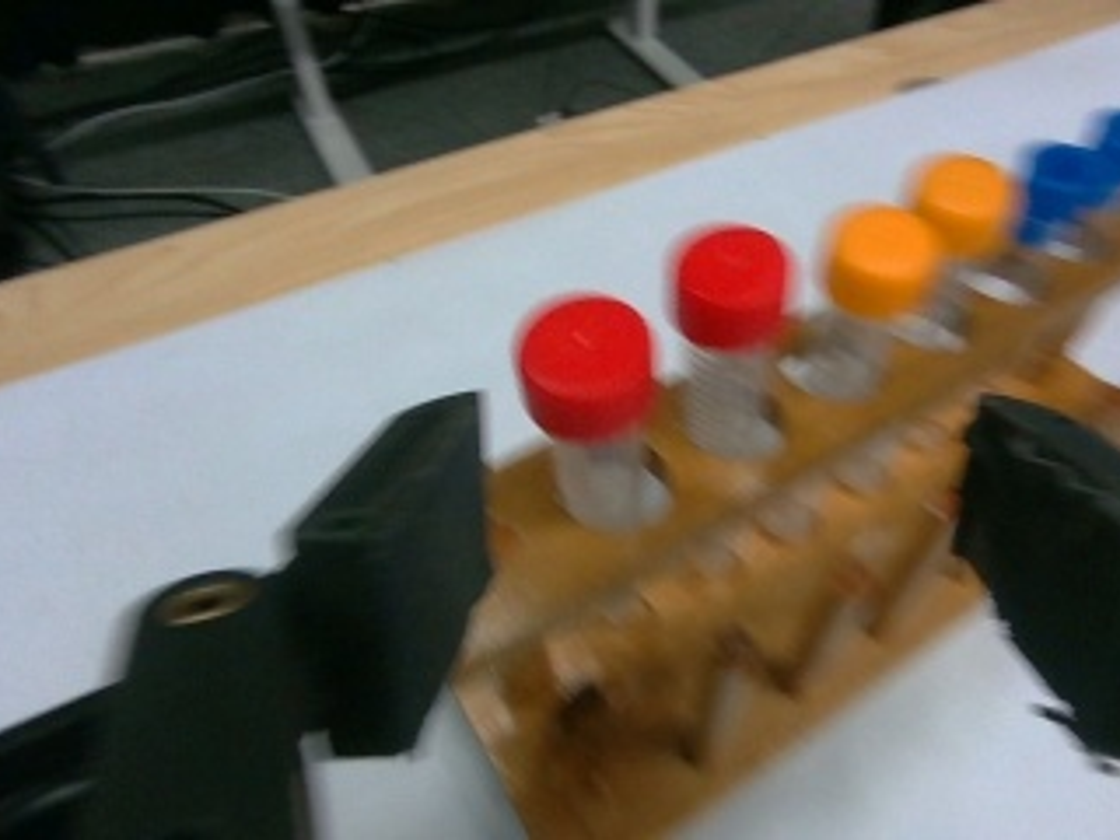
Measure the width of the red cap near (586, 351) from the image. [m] 0.020
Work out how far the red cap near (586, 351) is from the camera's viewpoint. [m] 0.115
